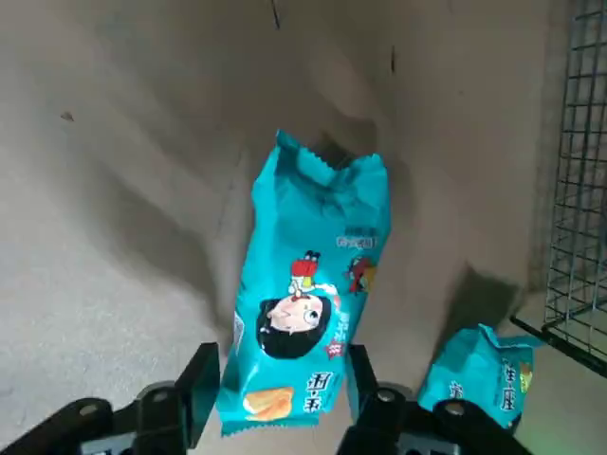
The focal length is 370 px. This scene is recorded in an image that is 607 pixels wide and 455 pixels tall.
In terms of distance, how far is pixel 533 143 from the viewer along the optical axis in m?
0.20

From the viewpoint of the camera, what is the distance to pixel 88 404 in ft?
0.33

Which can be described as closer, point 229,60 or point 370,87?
point 229,60

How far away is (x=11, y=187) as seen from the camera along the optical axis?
12.8 centimetres

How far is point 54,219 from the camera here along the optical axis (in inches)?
5.31

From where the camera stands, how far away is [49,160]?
129mm

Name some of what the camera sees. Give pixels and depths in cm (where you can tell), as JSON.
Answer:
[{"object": "black wire shelf", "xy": [577, 191]}, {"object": "brown table", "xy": [113, 191], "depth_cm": 13.9}, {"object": "teal chips packet", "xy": [313, 289], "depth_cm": 13.3}]

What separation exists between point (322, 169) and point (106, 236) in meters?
0.09

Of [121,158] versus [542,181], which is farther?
[542,181]

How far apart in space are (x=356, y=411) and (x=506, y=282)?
0.518ft

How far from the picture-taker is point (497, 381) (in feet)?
0.61

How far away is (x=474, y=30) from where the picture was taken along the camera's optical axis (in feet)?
0.56

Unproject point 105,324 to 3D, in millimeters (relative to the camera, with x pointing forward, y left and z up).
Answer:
(152, 83, -40)

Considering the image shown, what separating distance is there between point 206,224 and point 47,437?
87 mm

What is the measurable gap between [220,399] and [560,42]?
9.23 inches

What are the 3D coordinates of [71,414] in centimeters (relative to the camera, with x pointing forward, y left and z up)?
(9.6, 6.2, -4.9)

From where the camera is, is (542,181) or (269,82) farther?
(542,181)

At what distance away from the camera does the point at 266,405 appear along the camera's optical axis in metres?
0.14
